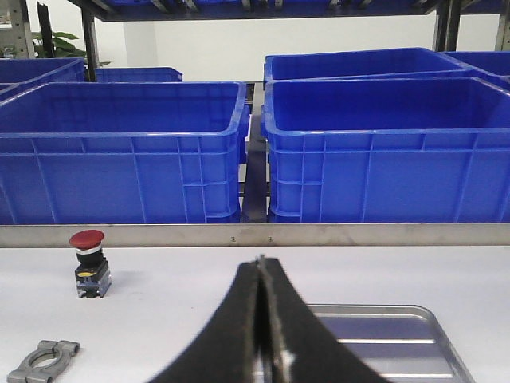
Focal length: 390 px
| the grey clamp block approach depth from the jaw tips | 8 in |
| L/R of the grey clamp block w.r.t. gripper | left |
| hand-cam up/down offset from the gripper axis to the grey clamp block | 8 in down |
